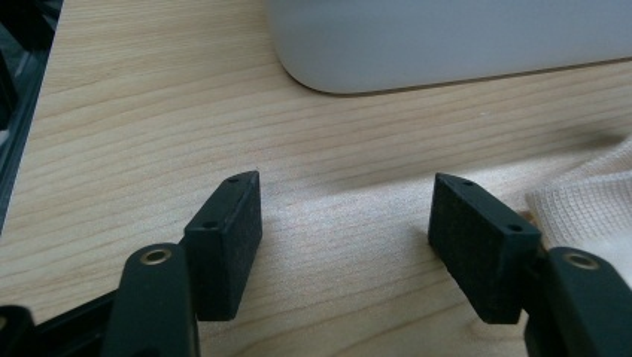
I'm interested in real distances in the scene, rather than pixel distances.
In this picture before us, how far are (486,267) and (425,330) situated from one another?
3.6cm

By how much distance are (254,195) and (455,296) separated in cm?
6.9

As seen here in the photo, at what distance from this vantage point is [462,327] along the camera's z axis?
0.095 meters

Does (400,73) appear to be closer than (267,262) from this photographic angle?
No

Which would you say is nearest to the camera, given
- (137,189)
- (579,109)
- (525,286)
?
(525,286)

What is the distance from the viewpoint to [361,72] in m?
0.125

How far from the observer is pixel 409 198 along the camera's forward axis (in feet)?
0.380

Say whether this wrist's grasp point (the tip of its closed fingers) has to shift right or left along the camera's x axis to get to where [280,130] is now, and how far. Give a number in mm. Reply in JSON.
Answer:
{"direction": "left", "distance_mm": 24}

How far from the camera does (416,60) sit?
0.122 metres

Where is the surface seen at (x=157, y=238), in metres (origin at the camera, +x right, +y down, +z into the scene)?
(-0.053, 0.020, 0.107)

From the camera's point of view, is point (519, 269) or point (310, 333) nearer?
point (519, 269)

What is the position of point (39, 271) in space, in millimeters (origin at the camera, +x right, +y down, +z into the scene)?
(-87, 29, 101)

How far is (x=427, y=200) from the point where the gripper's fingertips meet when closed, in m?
0.030

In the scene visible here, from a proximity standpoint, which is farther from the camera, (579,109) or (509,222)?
(579,109)

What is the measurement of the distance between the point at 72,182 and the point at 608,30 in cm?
21.6

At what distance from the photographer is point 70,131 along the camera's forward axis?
5.05 inches

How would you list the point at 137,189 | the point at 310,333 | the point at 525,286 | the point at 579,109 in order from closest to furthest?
1. the point at 525,286
2. the point at 310,333
3. the point at 137,189
4. the point at 579,109

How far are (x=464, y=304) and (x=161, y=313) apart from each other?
86 mm

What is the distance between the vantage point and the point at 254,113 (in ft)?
0.440

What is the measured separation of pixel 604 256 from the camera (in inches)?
3.74

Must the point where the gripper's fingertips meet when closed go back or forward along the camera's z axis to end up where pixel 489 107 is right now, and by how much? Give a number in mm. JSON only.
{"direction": "forward", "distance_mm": 24}

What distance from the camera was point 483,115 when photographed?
0.443ft

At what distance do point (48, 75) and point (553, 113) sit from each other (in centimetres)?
22.1

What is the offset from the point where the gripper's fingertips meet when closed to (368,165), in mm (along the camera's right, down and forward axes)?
(10, -12, 9)

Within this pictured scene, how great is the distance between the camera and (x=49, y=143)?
0.125 metres

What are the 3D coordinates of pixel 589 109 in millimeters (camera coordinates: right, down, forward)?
(117, -30, 137)

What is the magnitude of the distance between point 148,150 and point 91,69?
0.058 m
